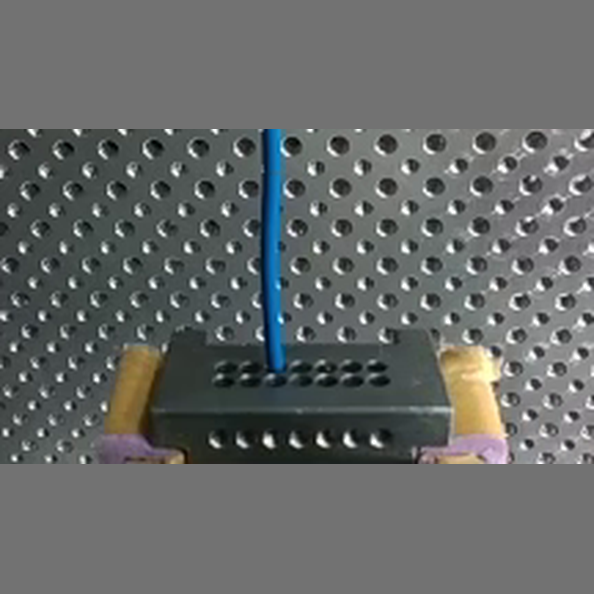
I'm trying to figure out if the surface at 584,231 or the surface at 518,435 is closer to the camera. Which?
the surface at 584,231
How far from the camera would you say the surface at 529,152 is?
339 mm
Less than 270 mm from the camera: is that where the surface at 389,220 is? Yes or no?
no
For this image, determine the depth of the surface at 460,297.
385 mm
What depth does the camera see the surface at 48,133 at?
356 mm
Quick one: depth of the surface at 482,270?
376 mm
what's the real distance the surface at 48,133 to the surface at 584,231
236 mm
